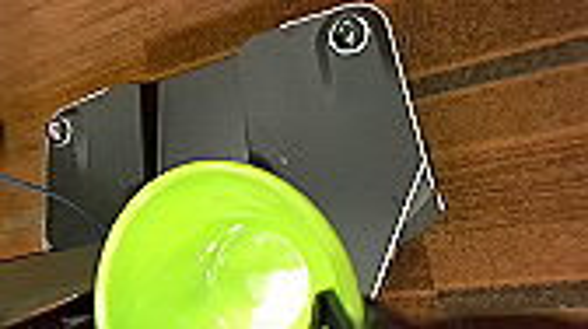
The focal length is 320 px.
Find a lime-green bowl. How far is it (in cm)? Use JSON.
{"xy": [222, 253], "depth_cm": 17.5}
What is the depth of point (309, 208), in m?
0.134
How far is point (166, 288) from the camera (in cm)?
15.1
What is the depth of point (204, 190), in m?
0.145
